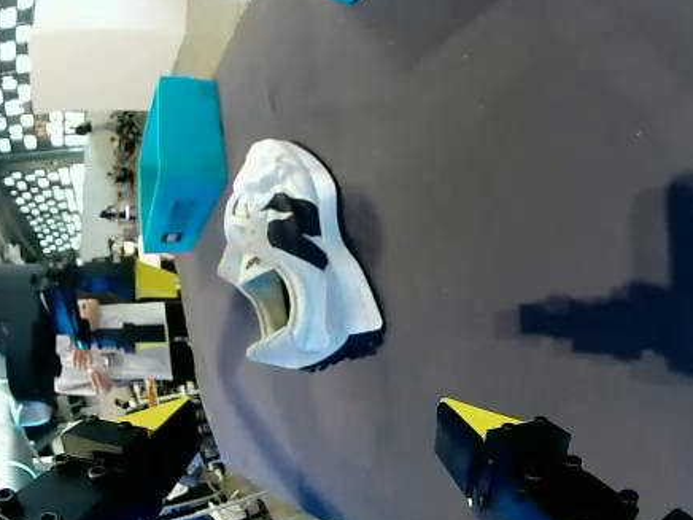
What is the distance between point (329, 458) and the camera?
0.404m

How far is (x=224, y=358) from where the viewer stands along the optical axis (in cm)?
70.6

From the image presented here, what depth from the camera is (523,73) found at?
0.627 ft

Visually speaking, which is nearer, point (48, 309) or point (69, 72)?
point (48, 309)

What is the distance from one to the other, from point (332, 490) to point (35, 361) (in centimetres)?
41.9

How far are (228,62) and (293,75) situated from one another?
321 millimetres

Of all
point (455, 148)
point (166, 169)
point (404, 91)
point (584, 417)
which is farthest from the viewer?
point (166, 169)

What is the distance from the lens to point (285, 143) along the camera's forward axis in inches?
14.67

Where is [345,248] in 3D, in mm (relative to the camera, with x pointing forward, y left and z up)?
(345, 1, 12)

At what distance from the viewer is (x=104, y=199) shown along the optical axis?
5944 millimetres

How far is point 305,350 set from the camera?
0.935 feet

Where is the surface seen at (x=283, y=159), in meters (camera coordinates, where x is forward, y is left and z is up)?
(0.353, 0.067, 0.111)

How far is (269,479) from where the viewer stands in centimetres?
58.6

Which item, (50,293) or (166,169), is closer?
(50,293)

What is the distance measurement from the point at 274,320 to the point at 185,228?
53.7cm

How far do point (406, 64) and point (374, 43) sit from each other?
0.185 feet

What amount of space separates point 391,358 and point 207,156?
0.519m

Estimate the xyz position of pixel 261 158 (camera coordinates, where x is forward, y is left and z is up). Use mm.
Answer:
(360, 95, 117)

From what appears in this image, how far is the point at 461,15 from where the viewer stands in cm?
21.7

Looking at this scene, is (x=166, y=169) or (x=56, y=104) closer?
(x=166, y=169)

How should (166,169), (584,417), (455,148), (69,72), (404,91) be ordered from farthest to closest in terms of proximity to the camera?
(69,72), (166,169), (404,91), (455,148), (584,417)

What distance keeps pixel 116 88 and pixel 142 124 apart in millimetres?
1795

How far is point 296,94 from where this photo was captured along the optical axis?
0.412 m
